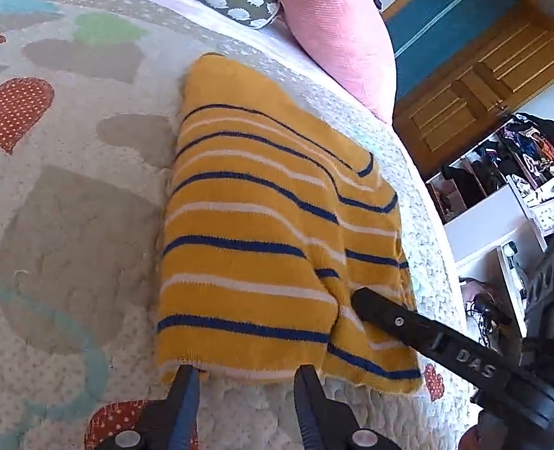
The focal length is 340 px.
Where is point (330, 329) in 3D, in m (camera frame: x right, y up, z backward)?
(0.031, -0.059, -0.186)

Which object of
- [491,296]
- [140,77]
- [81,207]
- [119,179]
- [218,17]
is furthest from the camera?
[491,296]

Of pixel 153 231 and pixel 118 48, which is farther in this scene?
pixel 118 48

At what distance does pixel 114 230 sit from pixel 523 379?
0.24 m

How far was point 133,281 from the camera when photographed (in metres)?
0.17

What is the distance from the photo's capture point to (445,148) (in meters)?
2.49

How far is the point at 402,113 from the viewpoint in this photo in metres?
3.06

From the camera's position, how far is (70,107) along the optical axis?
217mm

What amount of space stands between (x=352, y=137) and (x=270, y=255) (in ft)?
1.20

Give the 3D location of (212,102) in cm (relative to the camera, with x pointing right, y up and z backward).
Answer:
(-5.2, 10.4, -26.7)

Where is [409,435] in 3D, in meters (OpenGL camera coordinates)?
(0.124, -0.180, -0.241)

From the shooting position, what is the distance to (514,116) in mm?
1827

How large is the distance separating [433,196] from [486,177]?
0.46 m

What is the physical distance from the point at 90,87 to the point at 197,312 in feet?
0.73

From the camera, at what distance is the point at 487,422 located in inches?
5.91

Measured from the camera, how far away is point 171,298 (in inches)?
6.30

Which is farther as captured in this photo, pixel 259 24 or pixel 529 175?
pixel 529 175

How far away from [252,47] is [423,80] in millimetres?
3152

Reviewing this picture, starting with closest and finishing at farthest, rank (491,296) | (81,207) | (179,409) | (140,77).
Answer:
1. (179,409)
2. (81,207)
3. (140,77)
4. (491,296)

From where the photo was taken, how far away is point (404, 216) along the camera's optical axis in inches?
17.78

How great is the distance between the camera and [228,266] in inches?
6.93

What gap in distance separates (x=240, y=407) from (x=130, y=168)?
6.86 inches

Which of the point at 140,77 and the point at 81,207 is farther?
the point at 140,77
